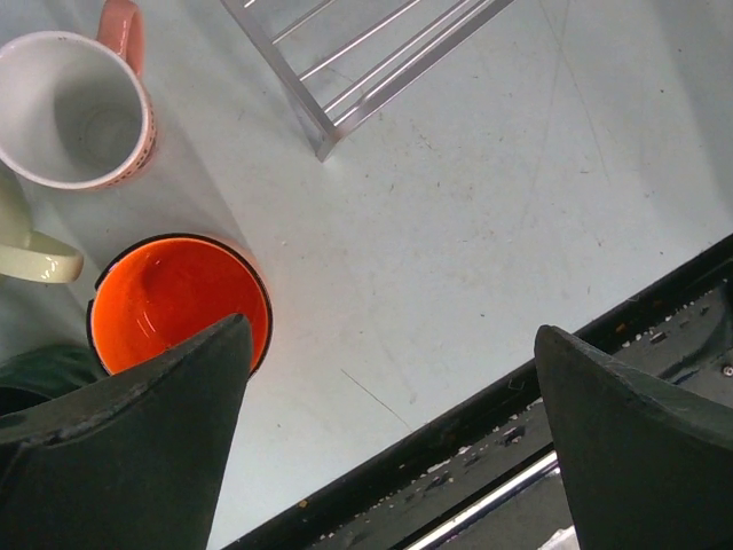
> If the glossy orange ceramic mug near column 180, row 281 is struck on the side facing away from the pink mug near column 64, row 115, which way does it get knocked from the camera's view, left or right?
left
> In this photo, which edge of the pink mug near column 64, row 115 faces toward the glossy orange ceramic mug near column 180, row 281: right or left?
right
